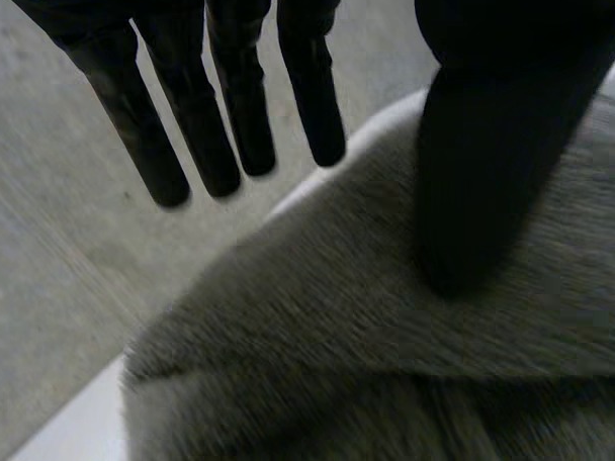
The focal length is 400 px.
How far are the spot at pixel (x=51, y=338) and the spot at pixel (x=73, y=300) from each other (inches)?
Close to 1.8 in.
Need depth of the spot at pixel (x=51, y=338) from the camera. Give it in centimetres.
About 45.1 cm from the camera.
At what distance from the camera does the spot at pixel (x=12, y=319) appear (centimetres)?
It's roughly 43.1 cm from the lens.
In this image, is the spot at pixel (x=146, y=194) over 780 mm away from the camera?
no
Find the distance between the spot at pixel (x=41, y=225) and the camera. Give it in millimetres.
The camera is 461 mm from the spot at pixel (x=41, y=225).
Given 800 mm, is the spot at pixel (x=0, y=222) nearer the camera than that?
yes
